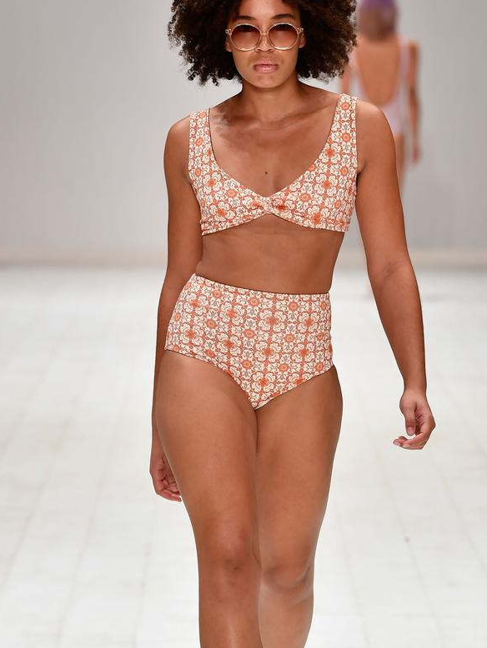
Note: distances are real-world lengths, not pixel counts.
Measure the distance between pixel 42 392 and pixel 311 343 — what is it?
8.40m

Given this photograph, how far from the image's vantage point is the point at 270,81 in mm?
5053

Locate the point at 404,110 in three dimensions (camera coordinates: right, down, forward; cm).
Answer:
(125, -167, 2396)

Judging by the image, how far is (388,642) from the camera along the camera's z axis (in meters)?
7.04

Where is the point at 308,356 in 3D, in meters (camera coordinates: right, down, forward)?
(0.11, 0.06, 5.12)

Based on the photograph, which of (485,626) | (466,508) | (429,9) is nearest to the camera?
(485,626)

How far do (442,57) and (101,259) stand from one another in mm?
3128

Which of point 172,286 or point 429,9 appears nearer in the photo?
point 172,286

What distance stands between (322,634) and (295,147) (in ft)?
7.71

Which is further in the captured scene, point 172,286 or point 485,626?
point 485,626

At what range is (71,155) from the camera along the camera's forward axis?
79.6ft

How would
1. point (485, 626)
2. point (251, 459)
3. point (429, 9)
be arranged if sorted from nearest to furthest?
point (251, 459), point (485, 626), point (429, 9)

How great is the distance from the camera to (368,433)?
38.7 feet

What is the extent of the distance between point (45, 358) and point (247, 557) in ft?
34.6

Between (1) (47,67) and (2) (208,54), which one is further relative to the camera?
(1) (47,67)

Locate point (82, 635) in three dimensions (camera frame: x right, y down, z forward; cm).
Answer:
(-37, 72, 709)

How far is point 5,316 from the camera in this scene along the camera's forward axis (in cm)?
1807

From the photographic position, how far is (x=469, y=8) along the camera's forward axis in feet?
77.5

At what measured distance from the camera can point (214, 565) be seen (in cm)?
467

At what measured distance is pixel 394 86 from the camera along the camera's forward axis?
65.0 ft

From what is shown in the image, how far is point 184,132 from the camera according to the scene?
203 inches

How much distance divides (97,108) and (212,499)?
19.5 m

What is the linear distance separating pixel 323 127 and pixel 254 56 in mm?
165
